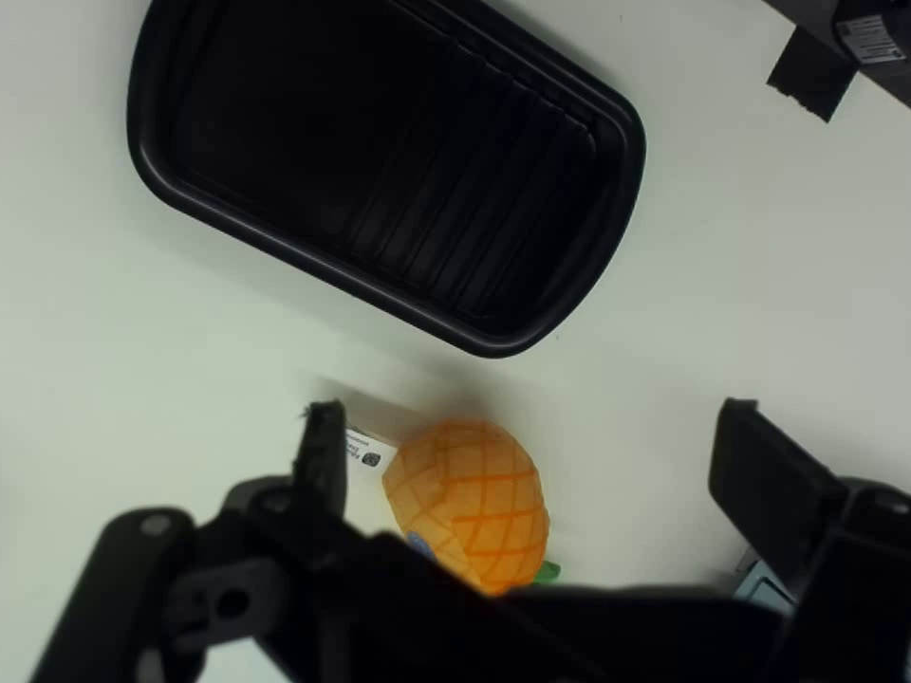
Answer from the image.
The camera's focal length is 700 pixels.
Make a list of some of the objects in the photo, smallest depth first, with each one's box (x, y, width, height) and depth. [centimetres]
- orange pineapple plush toy: [382, 420, 166, 175]; 34.6 cm
- black plastic tray: [128, 0, 516, 357]; 36.6 cm

